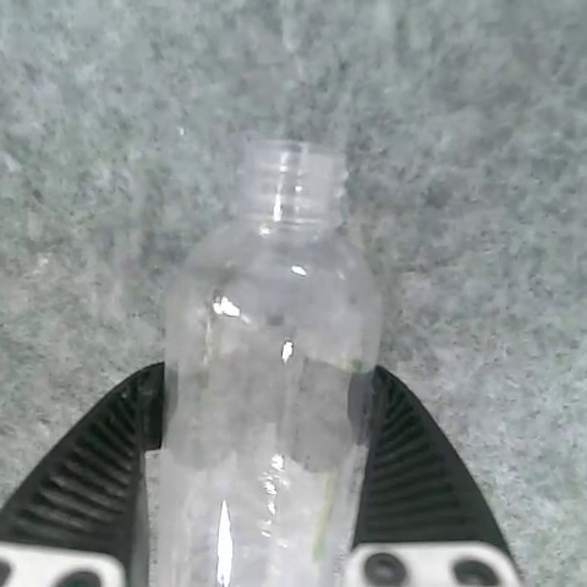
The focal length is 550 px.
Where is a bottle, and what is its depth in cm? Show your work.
Position in the image: (274, 302)
Edge pixels: (165, 361), (372, 369)
Size in the image = sqrt((372 - 165)**2 + (369 - 361)**2) = 207 px
True size ~ 4.8 cm
Depth = focal length * true size / size in the image = 550 * 4.8 / 207 = 12.8 cm
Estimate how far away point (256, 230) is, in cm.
11.4
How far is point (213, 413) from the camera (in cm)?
12.7
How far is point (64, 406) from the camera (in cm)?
14.0
